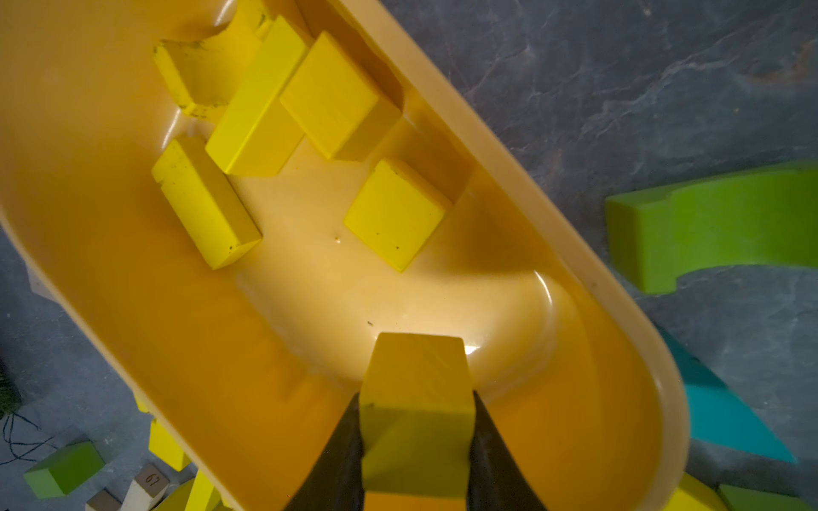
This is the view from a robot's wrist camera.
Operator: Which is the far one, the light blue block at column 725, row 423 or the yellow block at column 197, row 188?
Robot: the yellow block
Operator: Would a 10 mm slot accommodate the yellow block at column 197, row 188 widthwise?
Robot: no
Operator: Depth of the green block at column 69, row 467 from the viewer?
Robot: 268 mm
